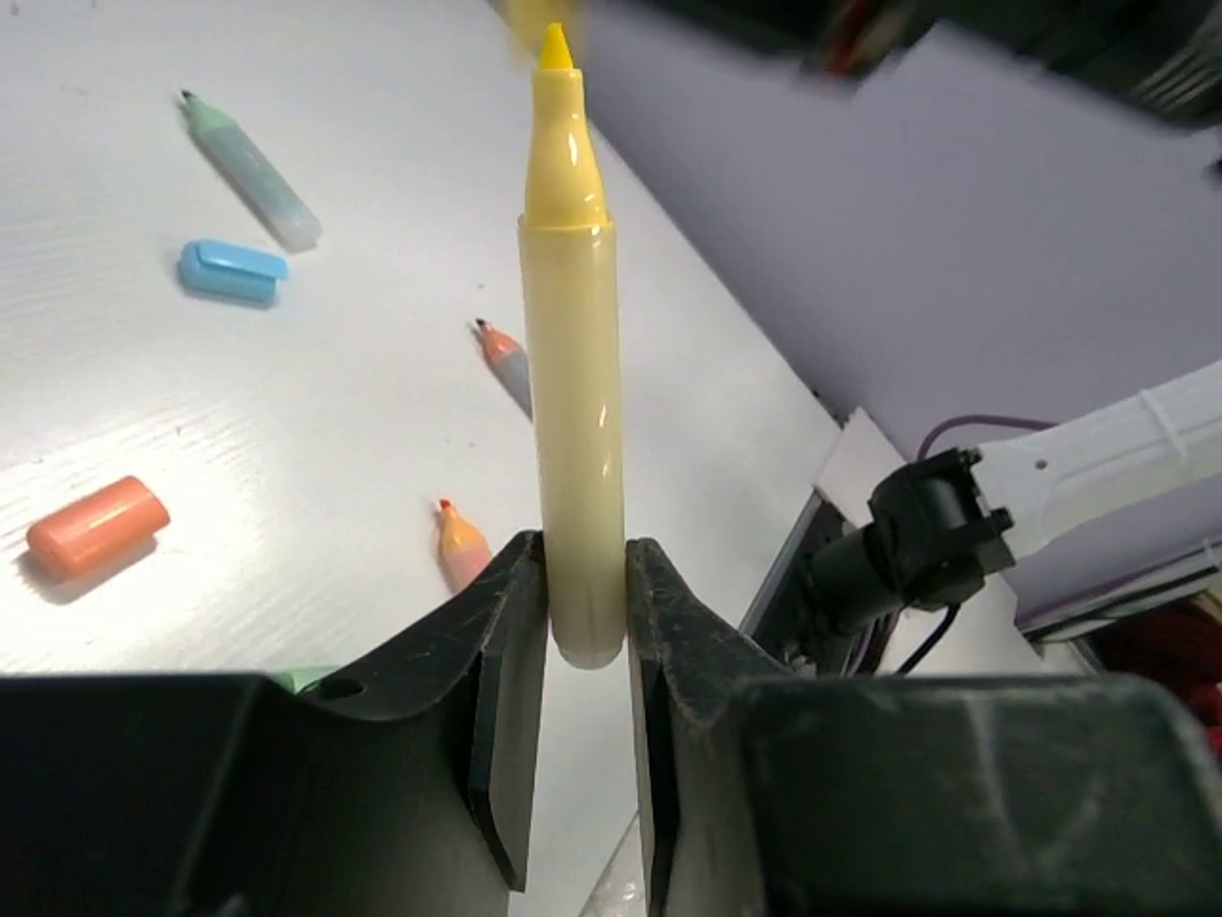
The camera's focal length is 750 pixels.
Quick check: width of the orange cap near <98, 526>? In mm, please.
The estimated width of the orange cap near <98, 526> is 24mm.
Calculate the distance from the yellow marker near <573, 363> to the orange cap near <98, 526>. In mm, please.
The orange cap near <98, 526> lies at a distance from the yellow marker near <573, 363> of about 234mm.
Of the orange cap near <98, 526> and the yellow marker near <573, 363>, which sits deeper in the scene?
Between the orange cap near <98, 526> and the yellow marker near <573, 363>, the object deeper in the scene is the orange cap.
